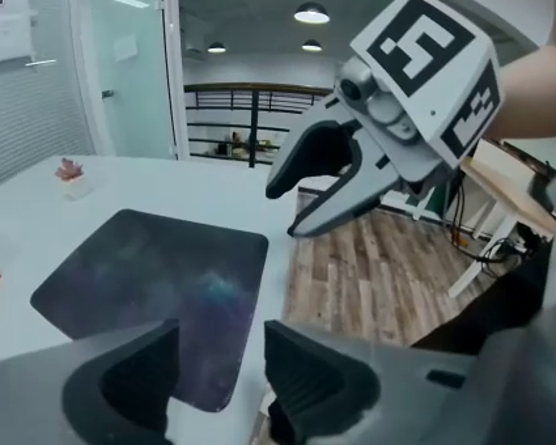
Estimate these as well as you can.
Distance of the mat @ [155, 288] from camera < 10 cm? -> no
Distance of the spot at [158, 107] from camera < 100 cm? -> no
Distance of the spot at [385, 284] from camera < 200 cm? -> yes
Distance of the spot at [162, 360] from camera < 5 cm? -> no
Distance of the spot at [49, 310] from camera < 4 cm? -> no
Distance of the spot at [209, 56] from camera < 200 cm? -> no
